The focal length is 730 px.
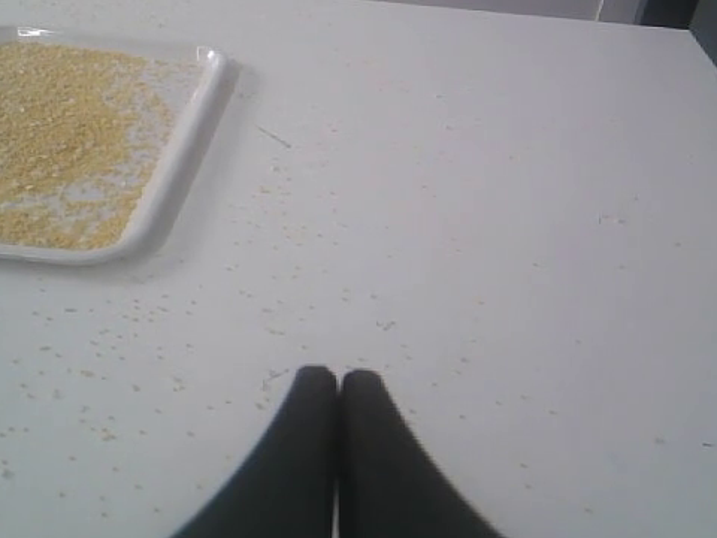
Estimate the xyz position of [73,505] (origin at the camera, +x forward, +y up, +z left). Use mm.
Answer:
(272, -86, 103)

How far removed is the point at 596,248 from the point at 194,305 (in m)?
0.220

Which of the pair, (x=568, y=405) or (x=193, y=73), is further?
(x=193, y=73)

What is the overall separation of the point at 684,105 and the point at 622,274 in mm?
225

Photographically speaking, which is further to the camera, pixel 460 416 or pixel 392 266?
pixel 392 266

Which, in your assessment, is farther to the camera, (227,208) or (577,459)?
(227,208)

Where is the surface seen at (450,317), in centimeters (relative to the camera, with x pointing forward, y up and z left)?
(36.2, -2.3, -4.5)

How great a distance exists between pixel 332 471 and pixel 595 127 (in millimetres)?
476

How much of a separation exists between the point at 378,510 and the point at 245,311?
281 mm

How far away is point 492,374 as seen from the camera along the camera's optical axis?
1.104 ft

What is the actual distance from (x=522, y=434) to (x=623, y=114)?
12.23 inches

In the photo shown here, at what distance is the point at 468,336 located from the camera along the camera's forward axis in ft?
1.158

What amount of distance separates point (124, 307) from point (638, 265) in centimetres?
26.8

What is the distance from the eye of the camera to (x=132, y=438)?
295 millimetres

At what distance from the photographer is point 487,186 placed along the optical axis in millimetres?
452

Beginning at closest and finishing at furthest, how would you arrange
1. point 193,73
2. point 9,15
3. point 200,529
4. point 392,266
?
point 200,529
point 392,266
point 193,73
point 9,15

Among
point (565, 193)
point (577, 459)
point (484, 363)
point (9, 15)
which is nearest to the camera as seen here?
point (577, 459)

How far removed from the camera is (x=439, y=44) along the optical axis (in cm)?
60.7

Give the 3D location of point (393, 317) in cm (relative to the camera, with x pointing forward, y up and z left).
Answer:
(35.9, -2.3, -1.7)

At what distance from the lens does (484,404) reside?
323mm

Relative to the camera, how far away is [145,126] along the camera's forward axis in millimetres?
470

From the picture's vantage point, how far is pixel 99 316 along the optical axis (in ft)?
1.127

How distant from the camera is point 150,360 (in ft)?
1.070
